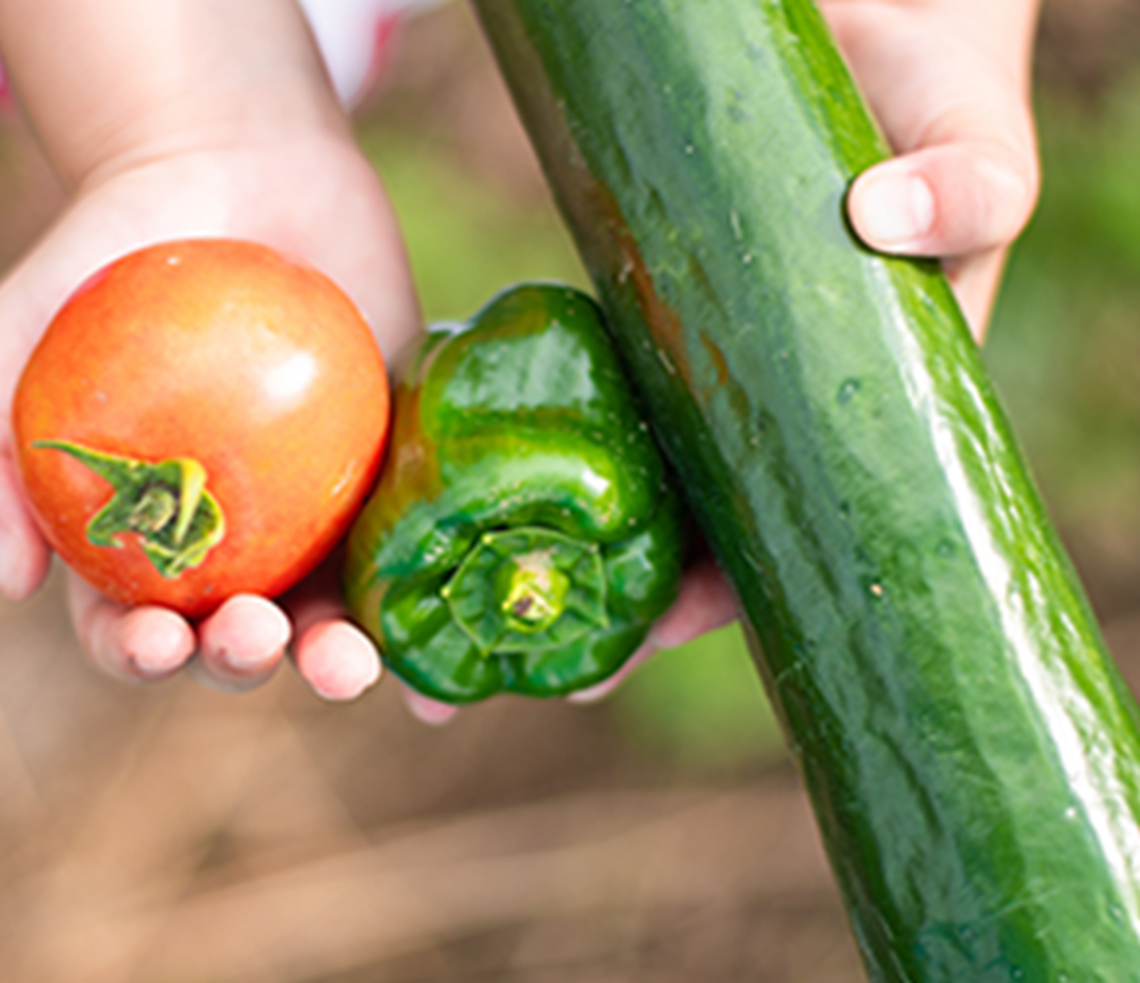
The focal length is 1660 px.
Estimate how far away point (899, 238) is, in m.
0.279
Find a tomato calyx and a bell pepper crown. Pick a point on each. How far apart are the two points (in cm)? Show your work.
Tomato calyx: at (152, 508), depth ~ 26.1 cm
Bell pepper crown: at (515, 510), depth ~ 29.0 cm
Gap in the image plane ~ 5.6 cm
Depth gap = 29.0 - 26.1 = 2.9 cm
Straight-line distance = sqrt(gap in the image plane**2 + depth gap**2) = sqrt(5.6**2 + 2.9**2) = 6.3 cm
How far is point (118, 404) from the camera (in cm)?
26.4
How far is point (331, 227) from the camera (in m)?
0.342
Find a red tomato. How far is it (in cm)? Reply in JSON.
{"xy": [199, 425], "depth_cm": 26.7}
